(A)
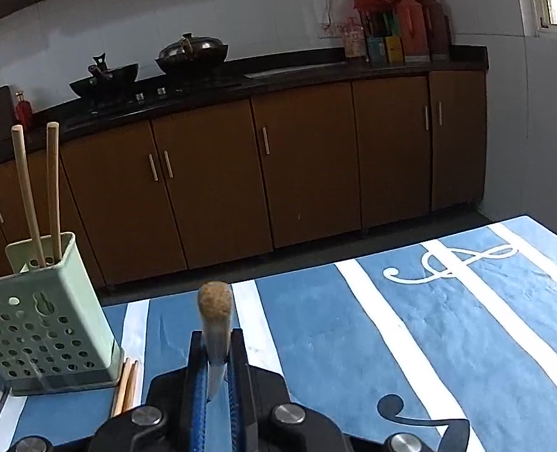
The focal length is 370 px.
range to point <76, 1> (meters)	1.5
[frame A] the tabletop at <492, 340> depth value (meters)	0.3
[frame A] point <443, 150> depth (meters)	1.6
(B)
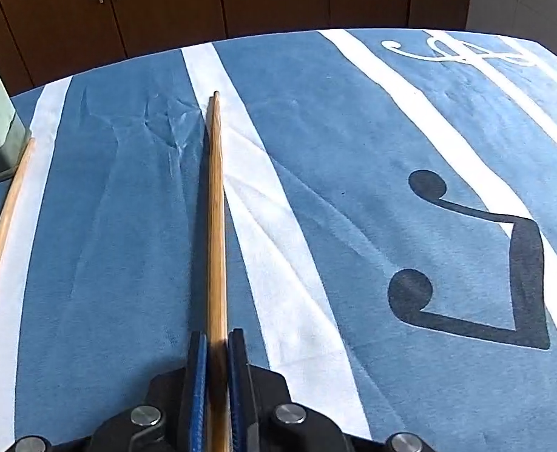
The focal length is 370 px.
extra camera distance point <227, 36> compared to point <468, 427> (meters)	1.2
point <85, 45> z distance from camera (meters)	1.1
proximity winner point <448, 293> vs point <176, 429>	point <176, 429>
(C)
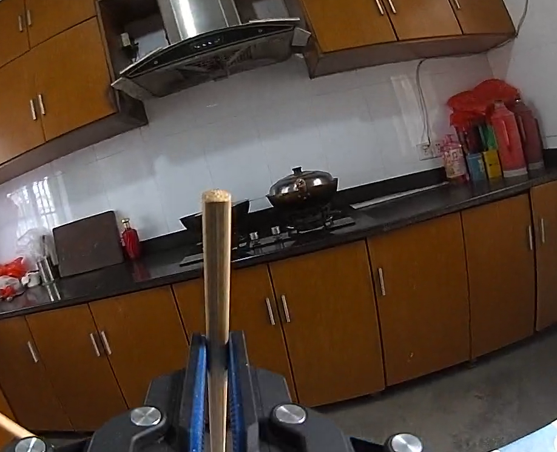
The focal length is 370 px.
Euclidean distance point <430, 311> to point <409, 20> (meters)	1.3
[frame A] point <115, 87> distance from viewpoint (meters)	1.4
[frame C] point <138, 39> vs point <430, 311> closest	point <430, 311>
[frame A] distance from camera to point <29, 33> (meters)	1.4
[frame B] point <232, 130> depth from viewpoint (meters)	0.2
